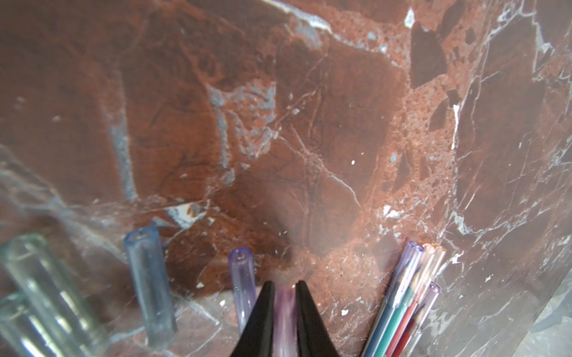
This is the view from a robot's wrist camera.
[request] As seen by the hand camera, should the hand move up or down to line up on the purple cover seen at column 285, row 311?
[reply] Down
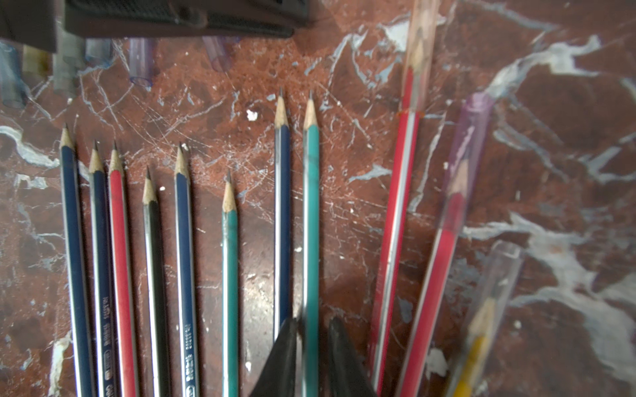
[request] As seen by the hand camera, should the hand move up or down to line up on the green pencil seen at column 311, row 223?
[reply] Up
